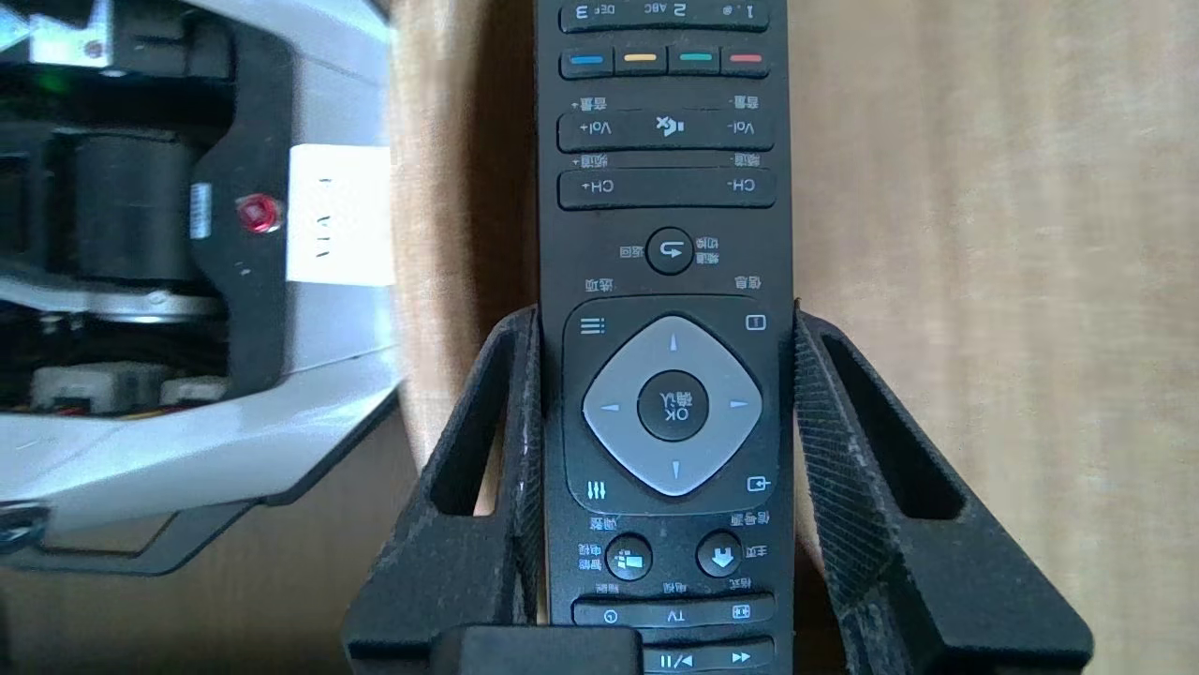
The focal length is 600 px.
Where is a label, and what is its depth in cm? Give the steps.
Location: (339, 186)
Edges: (340, 145), (340, 284)
Apparent size = 284 - 145 = 139 px
True size ≈ 10.6 cm
Depth = focal length · true size / apparent size = 600 · 10.6 / 139 = 45.8 cm
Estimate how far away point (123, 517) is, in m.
0.48
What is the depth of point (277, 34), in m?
0.45
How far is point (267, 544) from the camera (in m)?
0.71
